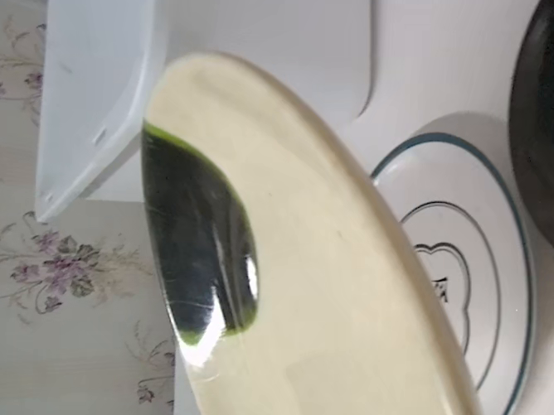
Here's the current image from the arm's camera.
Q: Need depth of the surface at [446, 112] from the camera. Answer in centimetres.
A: Approx. 32.8 cm
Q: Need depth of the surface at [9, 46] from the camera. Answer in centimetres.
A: Approx. 83.7 cm
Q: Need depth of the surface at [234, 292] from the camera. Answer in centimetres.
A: Approx. 17.3 cm
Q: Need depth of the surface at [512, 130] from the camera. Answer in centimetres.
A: Approx. 25.0 cm
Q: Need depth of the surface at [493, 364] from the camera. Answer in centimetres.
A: Approx. 26.1 cm
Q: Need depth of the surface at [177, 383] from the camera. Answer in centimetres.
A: Approx. 75.5 cm
